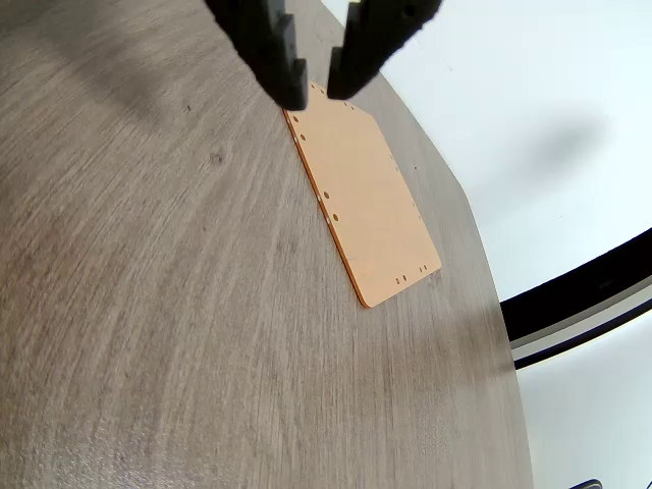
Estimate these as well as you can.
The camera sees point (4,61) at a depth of 11.4 cm.
